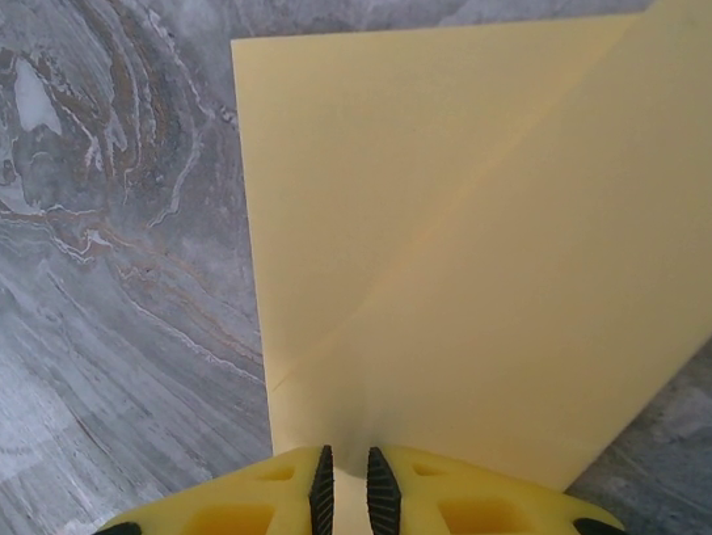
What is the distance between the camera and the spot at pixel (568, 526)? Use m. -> That's 0.061 m.
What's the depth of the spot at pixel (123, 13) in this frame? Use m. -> Roughly 0.096 m from the viewpoint.
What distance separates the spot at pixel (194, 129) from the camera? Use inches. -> 3.7 in.
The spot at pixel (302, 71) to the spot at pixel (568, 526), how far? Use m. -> Best guess: 0.071 m.
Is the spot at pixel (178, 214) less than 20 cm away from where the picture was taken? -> yes
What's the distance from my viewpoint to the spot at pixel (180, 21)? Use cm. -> Its depth is about 8.8 cm.
